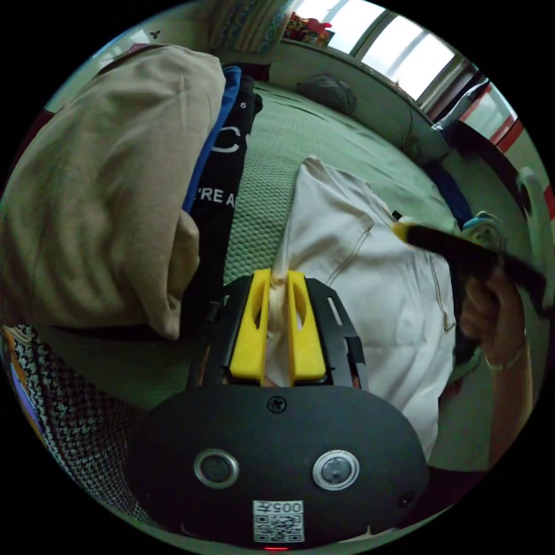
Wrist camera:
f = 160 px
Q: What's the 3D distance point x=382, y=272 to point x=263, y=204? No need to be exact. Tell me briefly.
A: About 253 mm apart.
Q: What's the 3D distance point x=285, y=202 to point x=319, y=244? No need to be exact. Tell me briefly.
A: About 86 mm apart.
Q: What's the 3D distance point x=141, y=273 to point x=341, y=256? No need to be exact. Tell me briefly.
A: About 263 mm apart.
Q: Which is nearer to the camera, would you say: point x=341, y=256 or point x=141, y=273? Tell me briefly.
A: That's point x=141, y=273.
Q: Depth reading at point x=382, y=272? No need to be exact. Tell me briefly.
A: Roughly 282 mm from the viewpoint.
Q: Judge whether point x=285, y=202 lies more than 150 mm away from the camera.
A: yes
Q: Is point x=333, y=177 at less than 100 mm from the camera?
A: no
